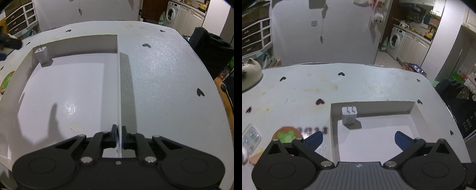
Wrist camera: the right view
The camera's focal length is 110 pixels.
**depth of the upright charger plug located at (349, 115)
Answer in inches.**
10.3 in.

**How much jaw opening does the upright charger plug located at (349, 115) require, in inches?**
1.5 in.

